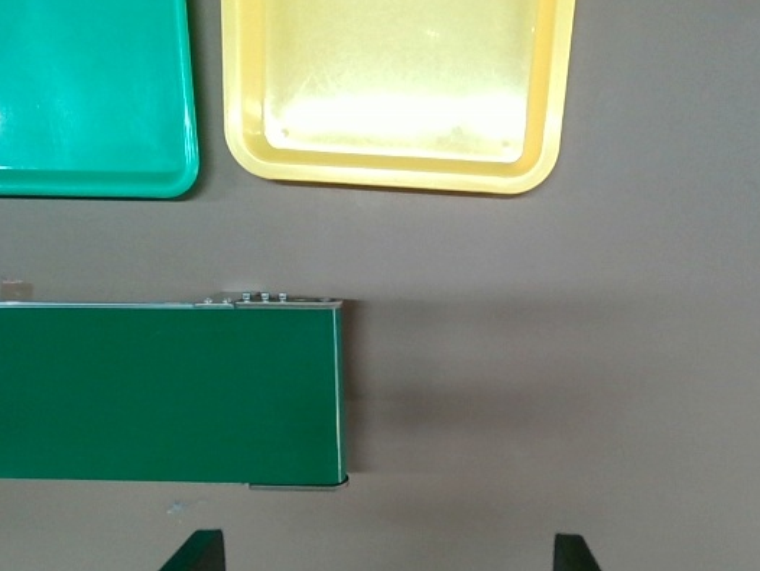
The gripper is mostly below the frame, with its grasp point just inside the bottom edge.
Moving straight along its axis, the tool tip reaches the level of the yellow tray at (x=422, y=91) after 32 cm.
As shown by the wrist cam, the gripper reaches the yellow tray in aim by moving up.
